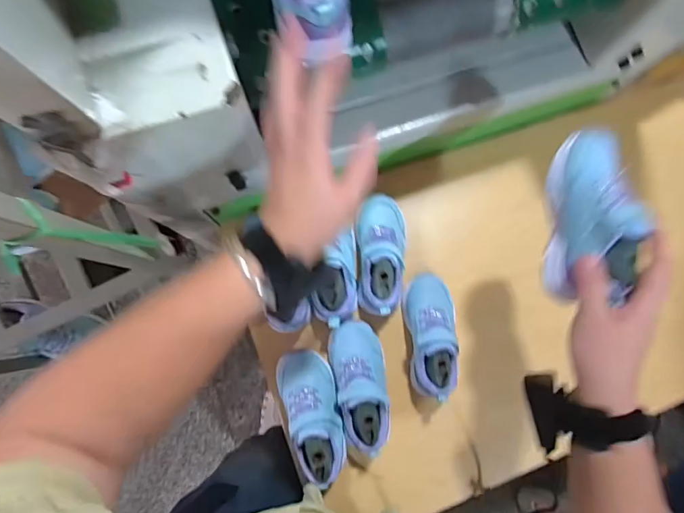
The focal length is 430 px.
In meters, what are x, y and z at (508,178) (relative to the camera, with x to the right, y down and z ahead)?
(0.248, -0.116, 0.617)

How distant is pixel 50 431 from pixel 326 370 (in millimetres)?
327

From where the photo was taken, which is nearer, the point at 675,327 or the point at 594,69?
the point at 594,69

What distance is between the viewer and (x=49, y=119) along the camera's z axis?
0.292m

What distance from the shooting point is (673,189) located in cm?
64.6

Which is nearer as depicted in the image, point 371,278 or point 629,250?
point 629,250

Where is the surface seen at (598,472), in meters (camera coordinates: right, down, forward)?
(0.219, 0.185, 0.347)

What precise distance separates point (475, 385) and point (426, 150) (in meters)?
0.350

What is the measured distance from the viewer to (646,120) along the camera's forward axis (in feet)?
2.216

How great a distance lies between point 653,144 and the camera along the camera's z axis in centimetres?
66.6

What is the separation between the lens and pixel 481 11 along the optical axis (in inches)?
16.34

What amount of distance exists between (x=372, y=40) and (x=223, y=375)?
1153 mm

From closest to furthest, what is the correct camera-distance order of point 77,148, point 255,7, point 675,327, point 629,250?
1. point 77,148
2. point 629,250
3. point 255,7
4. point 675,327

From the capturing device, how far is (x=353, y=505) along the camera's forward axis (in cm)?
56.9

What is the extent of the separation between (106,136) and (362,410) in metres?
0.387

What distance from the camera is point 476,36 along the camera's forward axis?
428 mm

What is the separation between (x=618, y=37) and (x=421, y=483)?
2.019 ft

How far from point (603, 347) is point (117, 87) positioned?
1.461 ft

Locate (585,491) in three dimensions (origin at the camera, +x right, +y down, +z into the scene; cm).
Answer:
(21.2, 20.5, 35.4)

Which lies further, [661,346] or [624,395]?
[661,346]

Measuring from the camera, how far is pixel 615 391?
34.9 centimetres

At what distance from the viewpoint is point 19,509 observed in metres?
0.227

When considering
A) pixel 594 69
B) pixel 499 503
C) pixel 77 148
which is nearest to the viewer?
pixel 77 148
